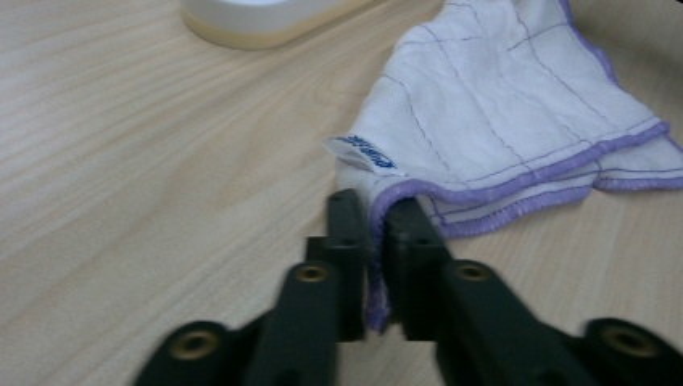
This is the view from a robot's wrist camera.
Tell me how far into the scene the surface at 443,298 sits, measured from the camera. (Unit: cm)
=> Its depth is about 6.7 cm.
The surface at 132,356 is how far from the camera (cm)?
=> 9.7 cm or so.
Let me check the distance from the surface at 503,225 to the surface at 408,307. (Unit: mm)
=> I'd say 94 mm.
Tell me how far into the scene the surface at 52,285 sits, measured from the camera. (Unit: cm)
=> Approximately 10.3 cm.
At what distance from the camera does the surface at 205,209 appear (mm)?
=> It's 127 mm away.
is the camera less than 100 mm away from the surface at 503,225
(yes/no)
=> no
